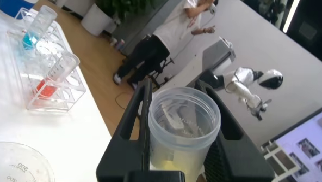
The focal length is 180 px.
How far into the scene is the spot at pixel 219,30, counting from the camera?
Approx. 323 cm.
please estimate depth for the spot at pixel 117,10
Approx. 281 cm.
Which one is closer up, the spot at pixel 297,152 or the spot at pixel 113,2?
The spot at pixel 297,152.
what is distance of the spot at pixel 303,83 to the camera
Approx. 251 cm.
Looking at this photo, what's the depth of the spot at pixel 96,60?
Approx. 239 cm.
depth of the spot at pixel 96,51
Approx. 262 cm.
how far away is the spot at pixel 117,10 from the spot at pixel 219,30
Approx. 181 cm.
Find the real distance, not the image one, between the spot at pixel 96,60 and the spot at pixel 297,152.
Approx. 283 cm.
